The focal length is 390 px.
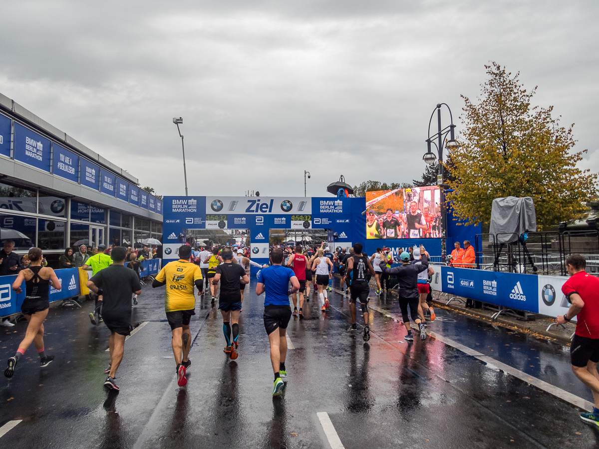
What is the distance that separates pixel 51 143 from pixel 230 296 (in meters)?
12.9

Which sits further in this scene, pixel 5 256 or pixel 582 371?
pixel 5 256

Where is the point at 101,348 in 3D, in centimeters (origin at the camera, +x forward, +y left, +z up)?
(737, 378, -237)

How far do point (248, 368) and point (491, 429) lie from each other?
3.49m

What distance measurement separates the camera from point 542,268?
41.7 feet

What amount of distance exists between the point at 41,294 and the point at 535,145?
685 inches

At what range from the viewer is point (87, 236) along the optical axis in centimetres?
1970

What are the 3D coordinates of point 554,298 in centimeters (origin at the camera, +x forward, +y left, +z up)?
(870, -574, -166)

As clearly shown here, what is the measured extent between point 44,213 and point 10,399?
43.5 feet

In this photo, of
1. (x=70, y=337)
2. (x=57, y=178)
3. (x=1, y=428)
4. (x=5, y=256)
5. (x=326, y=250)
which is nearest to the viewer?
(x=1, y=428)

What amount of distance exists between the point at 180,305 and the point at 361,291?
13.6 feet

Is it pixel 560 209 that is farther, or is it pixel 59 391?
pixel 560 209

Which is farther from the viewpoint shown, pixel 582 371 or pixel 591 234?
pixel 591 234

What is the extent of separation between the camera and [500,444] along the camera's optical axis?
147 inches

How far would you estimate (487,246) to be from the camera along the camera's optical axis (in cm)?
2666

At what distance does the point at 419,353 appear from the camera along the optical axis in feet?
23.0

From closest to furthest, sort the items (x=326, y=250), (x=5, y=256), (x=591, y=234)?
(x=5, y=256), (x=591, y=234), (x=326, y=250)

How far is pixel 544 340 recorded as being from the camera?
8.04 metres

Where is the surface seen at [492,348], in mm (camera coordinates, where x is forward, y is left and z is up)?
(7340, -3675, -2366)

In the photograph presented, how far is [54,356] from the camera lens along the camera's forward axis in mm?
6785

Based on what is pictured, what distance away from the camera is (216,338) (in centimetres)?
809

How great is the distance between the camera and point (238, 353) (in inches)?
277

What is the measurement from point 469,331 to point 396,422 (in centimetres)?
558
